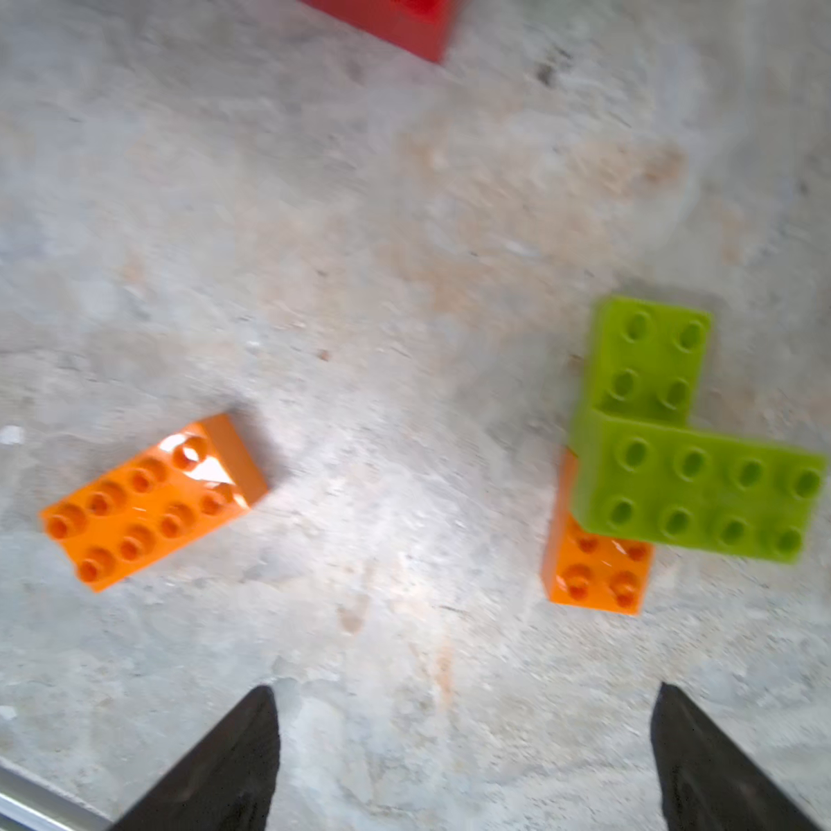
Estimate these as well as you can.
Prompt: What's the tool-frame vertical offset between the gripper's line and the block located at (194, 483)? (Unit: inches) Leave out the unit. Positive means up.
Response: 0.3

Prompt: Give me the range from the camera to the block located at (194, 483). (Unit: inches) Leave out the unit.
Response: 6.0

Prompt: Where is the green brick located at (669, 486) vertically relative to where my hand is pointing, in the wrist camera image? (Unit: inches) Leave out the unit. Use signs: + is up.
Response: 0.7

Prompt: How far to the left or right of where the gripper is pointing is the green brick located at (669, 486)? (Unit: inches) Leave out the unit. Positive means left.
Response: -2.3

Prompt: So is the block located at (194, 483) left of the fingers, or right of them?
Response: left

